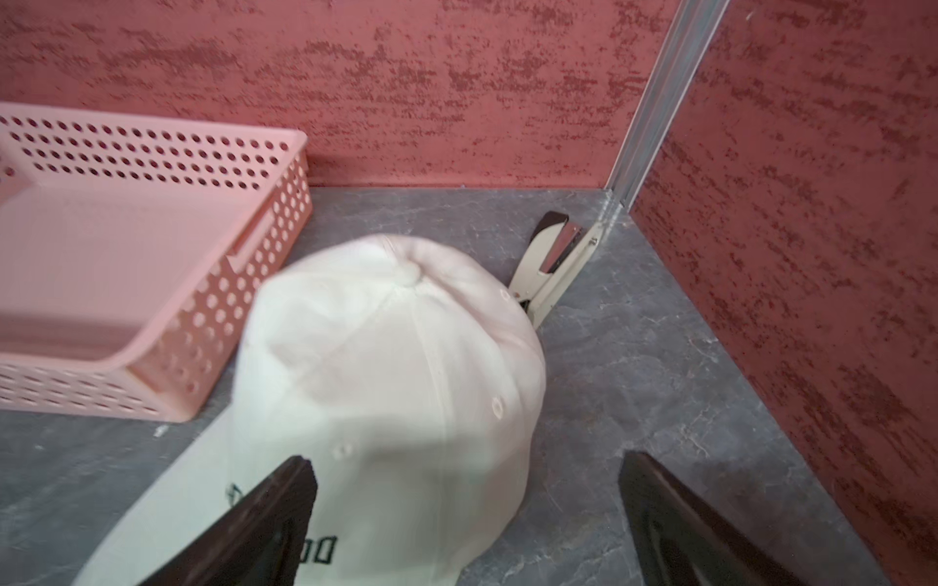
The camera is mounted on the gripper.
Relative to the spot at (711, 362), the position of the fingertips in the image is lower.
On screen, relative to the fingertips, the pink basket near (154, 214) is higher.
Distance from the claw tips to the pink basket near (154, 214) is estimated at 42.8 cm.
